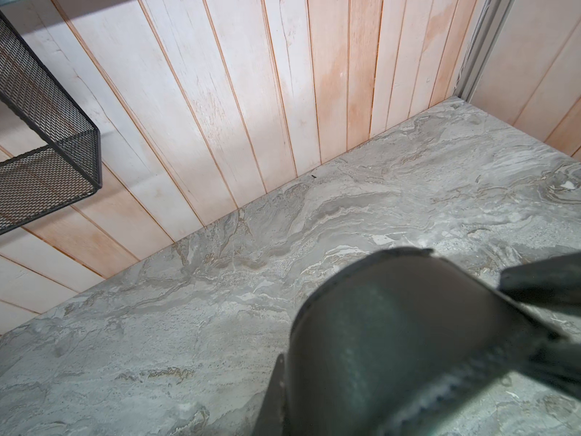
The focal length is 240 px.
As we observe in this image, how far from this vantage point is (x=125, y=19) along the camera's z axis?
0.899ft

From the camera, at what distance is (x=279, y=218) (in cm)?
47.9

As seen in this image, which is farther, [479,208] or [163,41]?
[479,208]

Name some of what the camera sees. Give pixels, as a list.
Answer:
- blurred belt [387,339]

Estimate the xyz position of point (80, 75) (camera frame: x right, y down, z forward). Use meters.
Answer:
(-0.237, -0.151, 0.284)

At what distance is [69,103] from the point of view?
282mm

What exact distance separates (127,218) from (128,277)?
112mm

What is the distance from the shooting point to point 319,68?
1.348ft

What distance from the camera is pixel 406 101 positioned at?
54.8cm

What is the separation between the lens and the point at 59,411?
1.160ft

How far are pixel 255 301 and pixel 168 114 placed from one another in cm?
29.2

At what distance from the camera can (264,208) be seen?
499 millimetres

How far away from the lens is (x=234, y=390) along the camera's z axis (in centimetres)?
33.3

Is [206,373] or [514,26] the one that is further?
[514,26]

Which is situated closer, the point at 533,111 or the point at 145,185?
the point at 145,185

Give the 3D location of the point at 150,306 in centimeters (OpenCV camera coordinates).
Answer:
(-23.8, 14.1, 41.8)

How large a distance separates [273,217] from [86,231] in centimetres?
30.4

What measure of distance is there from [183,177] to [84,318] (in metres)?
0.285
